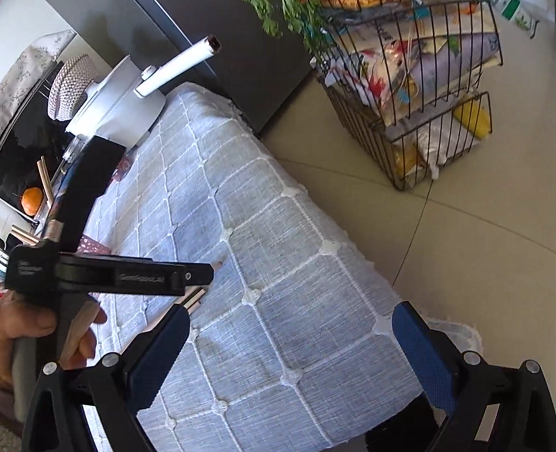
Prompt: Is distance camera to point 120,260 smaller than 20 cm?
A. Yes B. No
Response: A.

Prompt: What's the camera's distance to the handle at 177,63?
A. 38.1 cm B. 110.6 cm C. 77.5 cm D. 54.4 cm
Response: A.

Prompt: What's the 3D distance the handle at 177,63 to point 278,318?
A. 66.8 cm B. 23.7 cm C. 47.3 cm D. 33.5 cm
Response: C.

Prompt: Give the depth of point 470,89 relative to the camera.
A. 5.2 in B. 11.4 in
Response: B.

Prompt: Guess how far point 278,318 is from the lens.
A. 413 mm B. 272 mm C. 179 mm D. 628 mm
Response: C.

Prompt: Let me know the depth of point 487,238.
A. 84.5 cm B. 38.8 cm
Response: B.

